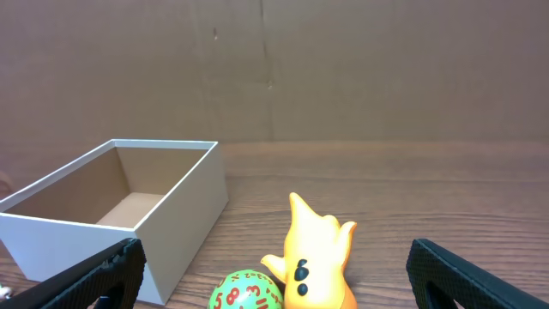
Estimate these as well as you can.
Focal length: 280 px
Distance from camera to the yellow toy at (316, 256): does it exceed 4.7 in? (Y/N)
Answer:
Y
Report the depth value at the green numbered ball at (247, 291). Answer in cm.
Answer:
Approximately 21.9 cm
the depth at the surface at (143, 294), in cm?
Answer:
Approximately 28.3 cm
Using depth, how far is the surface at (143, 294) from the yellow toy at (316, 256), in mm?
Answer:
Approximately 183 mm
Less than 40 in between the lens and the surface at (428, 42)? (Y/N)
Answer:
Y
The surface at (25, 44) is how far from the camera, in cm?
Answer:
Approximately 61.9 cm
